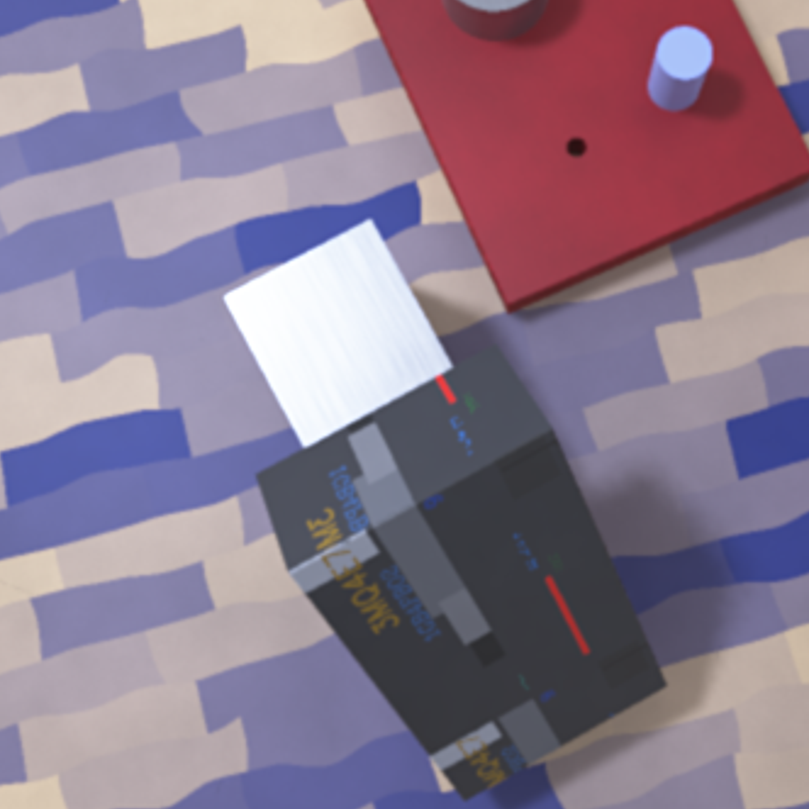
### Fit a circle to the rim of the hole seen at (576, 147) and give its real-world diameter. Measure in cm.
0.7 cm

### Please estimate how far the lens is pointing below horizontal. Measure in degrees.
80°

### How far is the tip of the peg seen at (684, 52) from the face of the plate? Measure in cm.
2.6 cm

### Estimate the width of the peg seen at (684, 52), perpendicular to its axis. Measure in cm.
1.7 cm

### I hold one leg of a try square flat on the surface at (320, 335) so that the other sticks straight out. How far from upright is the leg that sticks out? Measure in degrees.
0°

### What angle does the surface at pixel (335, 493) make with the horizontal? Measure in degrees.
41°

